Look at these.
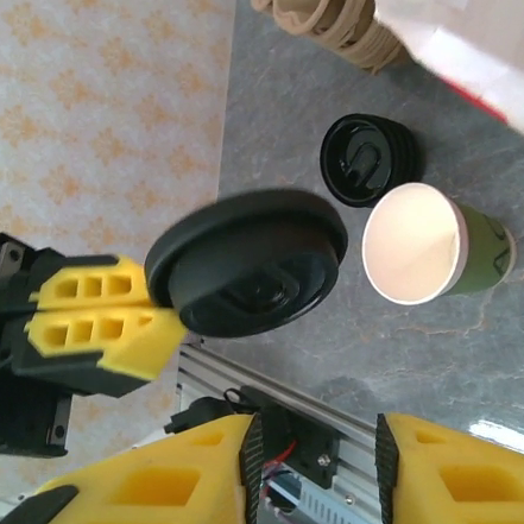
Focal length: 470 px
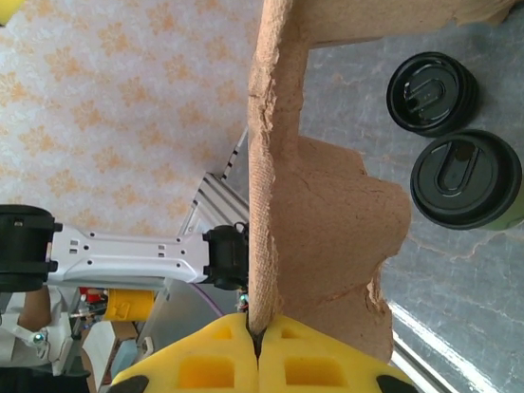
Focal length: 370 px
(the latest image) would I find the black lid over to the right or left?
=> right
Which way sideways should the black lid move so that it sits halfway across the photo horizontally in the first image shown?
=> left
